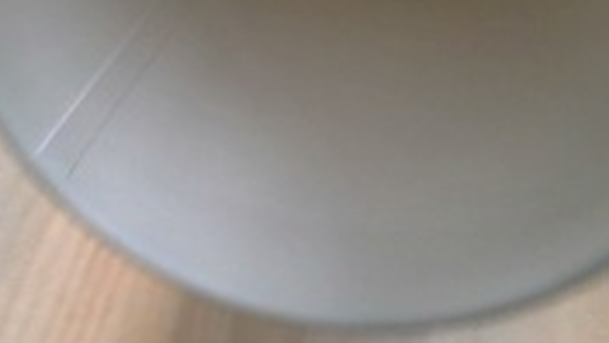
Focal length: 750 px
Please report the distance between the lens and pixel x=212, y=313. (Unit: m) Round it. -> ~0.22m
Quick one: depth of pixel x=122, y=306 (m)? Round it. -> ~0.21m
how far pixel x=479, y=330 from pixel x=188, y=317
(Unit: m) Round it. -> ~0.10m
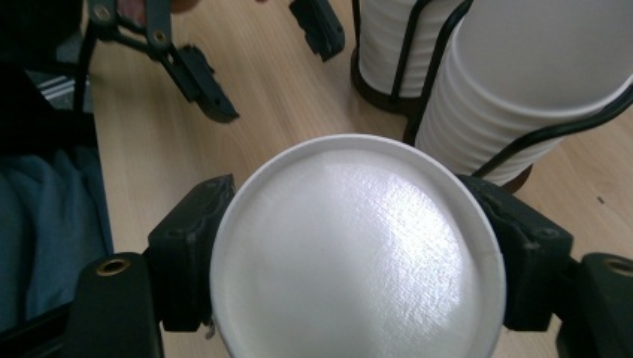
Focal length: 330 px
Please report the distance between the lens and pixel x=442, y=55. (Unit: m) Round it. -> ~0.21m
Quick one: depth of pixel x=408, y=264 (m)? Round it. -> ~0.08m
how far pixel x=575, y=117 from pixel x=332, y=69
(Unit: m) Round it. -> ~0.23m
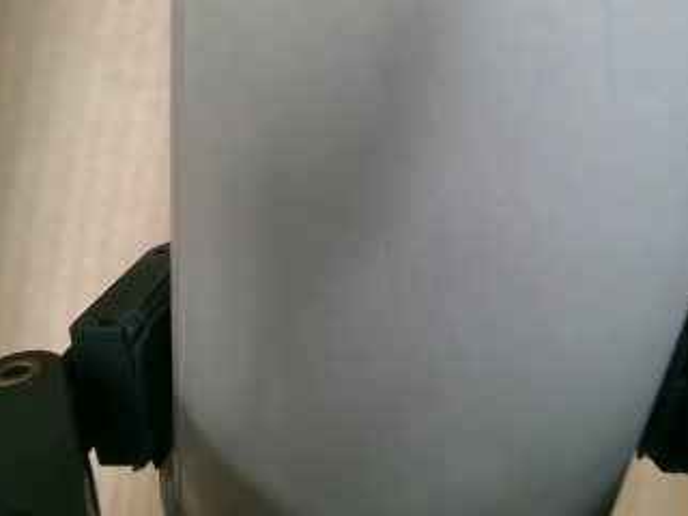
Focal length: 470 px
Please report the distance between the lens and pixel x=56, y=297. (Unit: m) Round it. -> ~0.12m
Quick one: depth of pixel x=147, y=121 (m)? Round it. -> ~0.13m
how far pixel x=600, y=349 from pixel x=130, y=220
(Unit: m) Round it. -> ~0.12m
